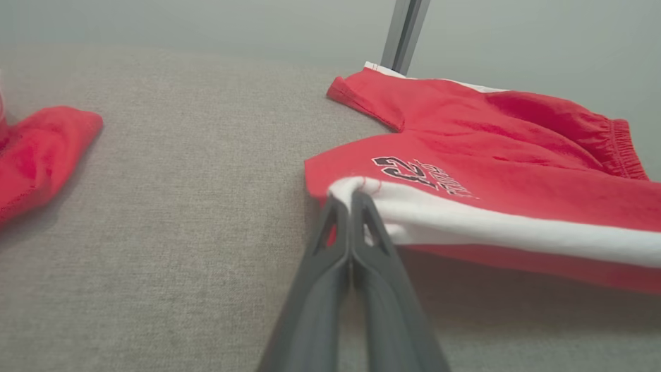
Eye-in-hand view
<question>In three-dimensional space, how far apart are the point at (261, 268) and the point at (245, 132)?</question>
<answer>122 mm.</answer>
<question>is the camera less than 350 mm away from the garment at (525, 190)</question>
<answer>Yep.</answer>
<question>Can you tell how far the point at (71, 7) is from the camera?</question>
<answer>591 mm.</answer>
